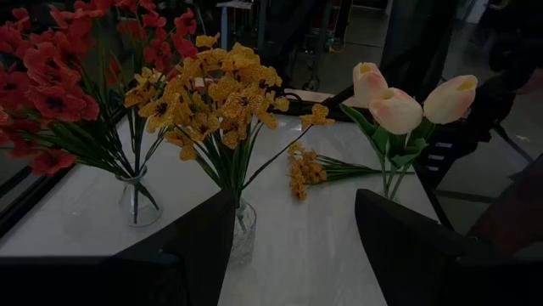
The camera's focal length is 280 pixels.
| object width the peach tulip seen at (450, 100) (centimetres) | 2.9 |
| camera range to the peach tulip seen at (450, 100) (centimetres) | 22.1 |
